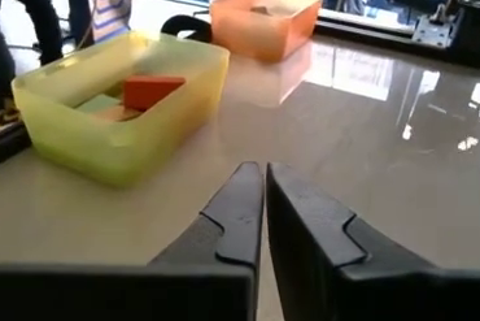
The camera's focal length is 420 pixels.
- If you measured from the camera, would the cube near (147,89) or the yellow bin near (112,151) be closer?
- The yellow bin is closer to the camera.
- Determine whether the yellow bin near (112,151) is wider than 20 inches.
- no
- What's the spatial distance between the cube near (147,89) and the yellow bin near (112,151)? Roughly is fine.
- They're about 4 inches apart.
